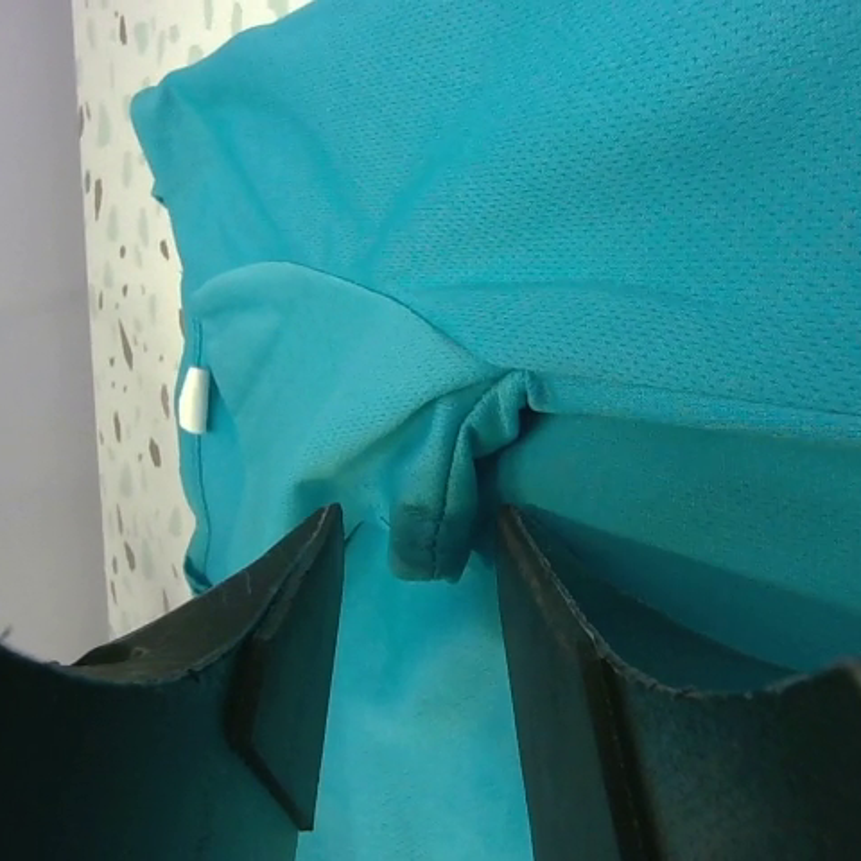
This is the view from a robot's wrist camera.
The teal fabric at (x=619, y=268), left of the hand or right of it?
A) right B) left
A
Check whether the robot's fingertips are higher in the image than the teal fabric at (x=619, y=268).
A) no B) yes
A
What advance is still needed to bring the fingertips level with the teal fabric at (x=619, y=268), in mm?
14 millimetres
